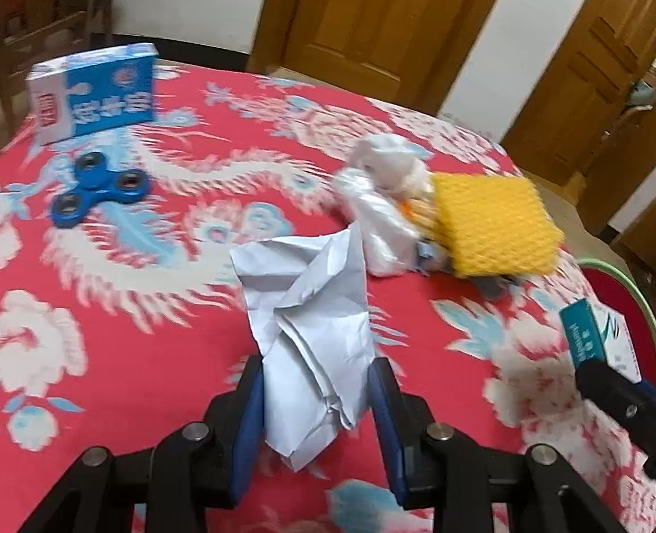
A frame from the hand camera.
range to pixel (467, 25) (mm)	1197
range to pixel (205, 341) (mm)	159
range to pixel (239, 221) (mm)	212
range to pixel (437, 249) (mm)	220
